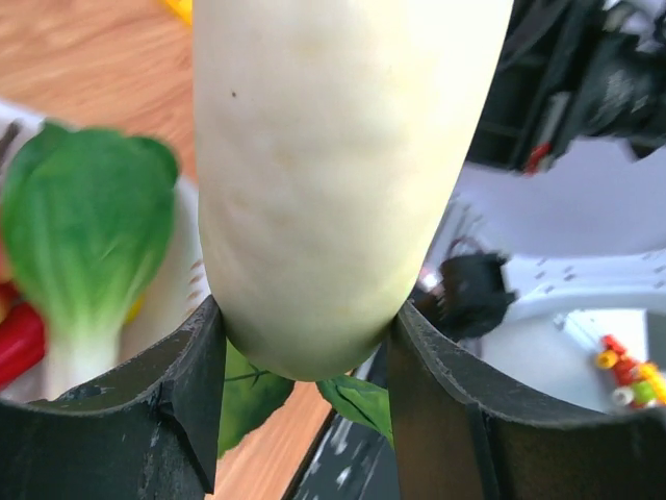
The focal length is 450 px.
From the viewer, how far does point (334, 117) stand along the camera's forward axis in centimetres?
7.9

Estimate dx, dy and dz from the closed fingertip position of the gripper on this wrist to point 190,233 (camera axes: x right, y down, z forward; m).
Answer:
(-0.097, -0.031, 0.179)

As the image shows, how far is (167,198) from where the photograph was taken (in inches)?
12.04

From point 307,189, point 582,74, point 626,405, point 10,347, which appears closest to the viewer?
point 307,189

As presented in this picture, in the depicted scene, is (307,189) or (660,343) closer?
(307,189)

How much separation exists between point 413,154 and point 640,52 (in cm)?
26.9

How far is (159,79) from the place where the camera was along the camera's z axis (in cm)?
57.8

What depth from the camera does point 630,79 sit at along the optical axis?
268 mm

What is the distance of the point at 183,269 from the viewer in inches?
12.66

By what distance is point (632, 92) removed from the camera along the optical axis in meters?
0.27

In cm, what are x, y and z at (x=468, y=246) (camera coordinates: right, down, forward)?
(23.3, -0.6, 78.3)

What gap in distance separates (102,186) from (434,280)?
0.49m

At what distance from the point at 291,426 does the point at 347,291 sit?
0.39 meters

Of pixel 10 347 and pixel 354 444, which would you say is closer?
pixel 10 347

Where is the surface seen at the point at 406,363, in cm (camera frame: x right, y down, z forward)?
(1.7, 2.6, 10.3)

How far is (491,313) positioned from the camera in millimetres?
499

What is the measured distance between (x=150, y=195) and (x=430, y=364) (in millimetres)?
258

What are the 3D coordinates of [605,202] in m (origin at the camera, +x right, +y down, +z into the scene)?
(0.434, -0.075, 0.731)

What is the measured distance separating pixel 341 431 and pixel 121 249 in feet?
1.02

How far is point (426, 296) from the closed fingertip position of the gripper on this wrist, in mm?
469

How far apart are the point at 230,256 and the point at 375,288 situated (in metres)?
0.04

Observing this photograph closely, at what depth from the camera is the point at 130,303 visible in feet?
1.05

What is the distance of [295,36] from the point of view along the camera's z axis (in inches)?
2.86

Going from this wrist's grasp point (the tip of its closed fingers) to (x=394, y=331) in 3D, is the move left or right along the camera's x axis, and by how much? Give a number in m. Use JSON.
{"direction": "right", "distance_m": 0.024}

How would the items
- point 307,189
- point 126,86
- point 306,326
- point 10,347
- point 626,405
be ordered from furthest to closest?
point 626,405 → point 126,86 → point 10,347 → point 306,326 → point 307,189

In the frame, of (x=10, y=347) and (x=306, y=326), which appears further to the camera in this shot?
(x=10, y=347)

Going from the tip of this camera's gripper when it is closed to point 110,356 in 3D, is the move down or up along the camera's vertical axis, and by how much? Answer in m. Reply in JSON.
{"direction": "down", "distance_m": 0.059}
